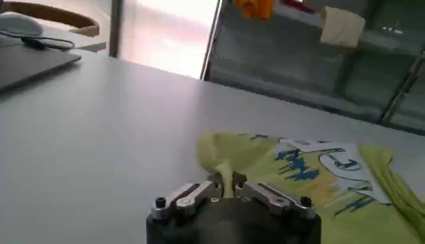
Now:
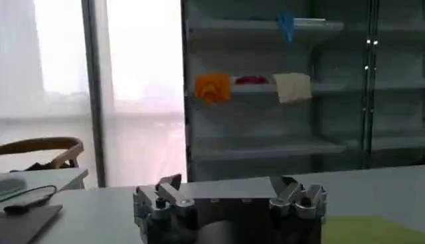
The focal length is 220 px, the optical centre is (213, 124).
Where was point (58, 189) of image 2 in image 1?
[75, 47]
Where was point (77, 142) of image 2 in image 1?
[94, 24]
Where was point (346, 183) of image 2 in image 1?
[367, 130]
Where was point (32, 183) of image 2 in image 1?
[49, 34]
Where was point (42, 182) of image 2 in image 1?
[59, 36]
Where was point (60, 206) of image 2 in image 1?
[79, 57]
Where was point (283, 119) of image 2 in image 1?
[312, 64]
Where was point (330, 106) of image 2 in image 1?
[366, 66]
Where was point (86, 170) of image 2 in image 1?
[104, 43]
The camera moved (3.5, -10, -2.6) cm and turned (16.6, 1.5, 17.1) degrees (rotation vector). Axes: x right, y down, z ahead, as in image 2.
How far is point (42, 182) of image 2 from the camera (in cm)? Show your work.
In image 1: (59, 36)
Lens distortion: small
Corrected for the turn = (59, 36) rotated by (-16.6, -1.5, -17.1) degrees = (47, 150)
Disparity in y = 150 − 182 = -32 px
Pixels from centre = 150 − 124 = 26 px
Depth = (focal length × move down − pixels from centre × move ahead) / disparity = (220 × (-10) − 26 × (-2.6)) / (-32) = (-2200 − (-67.6)) / (-32) = -2132.4 / (-32) = 66.6 cm
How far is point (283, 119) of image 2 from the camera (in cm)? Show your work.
In image 1: (312, 64)
Lens distortion: small
Corrected for the turn = (312, 64) rotated by (-16.6, -1.5, -17.1) degrees = (289, 105)
Disparity in y = 105 − 119 = -14 px
Pixels from centre = 105 − 124 = -19 px
Depth = (focal length × move down − pixels from centre × move ahead) / disparity = (220 × (-10) − (-19) × (-2.6)) / (-14) = (-2200 − 49.4) / (-14) = -2249.4 / (-14) = 160.7 cm
